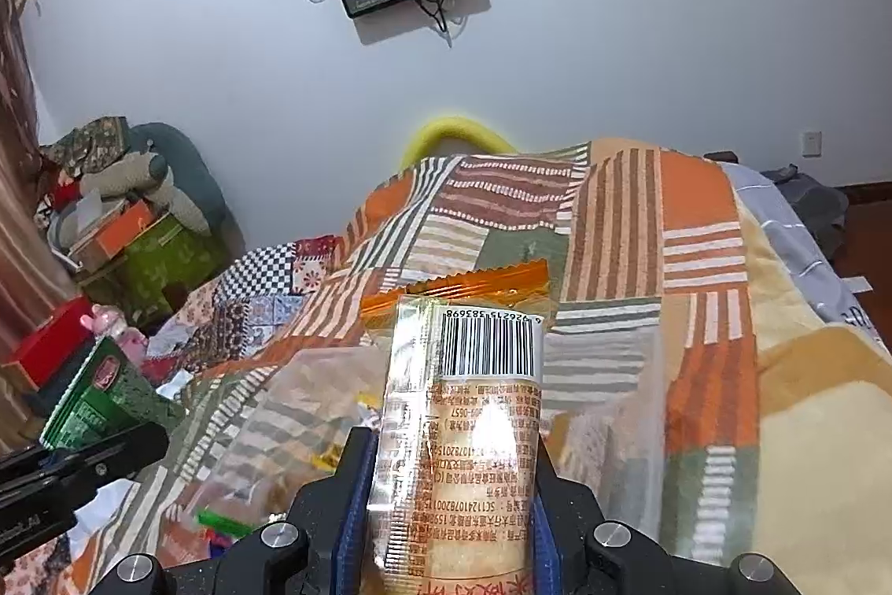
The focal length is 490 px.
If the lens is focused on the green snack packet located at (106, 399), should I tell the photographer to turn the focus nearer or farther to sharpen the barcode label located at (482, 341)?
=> nearer
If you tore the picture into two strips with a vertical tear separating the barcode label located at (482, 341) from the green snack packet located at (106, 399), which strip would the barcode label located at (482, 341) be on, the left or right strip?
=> right
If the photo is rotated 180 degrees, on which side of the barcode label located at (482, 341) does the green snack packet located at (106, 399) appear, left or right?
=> right
